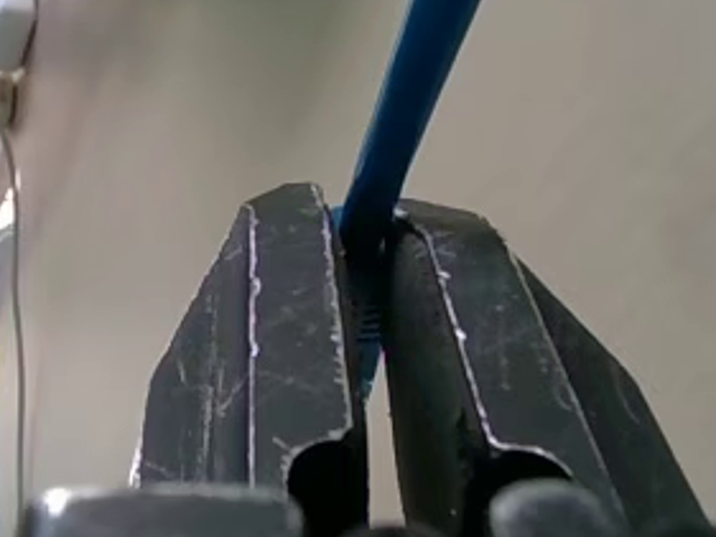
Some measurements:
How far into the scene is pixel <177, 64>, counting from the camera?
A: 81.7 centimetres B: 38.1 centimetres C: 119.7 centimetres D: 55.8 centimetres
B
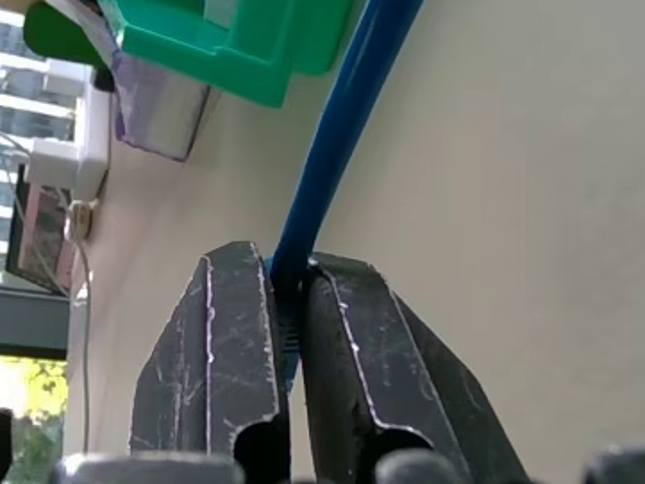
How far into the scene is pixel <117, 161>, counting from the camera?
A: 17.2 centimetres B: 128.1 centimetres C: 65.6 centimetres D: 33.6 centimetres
C
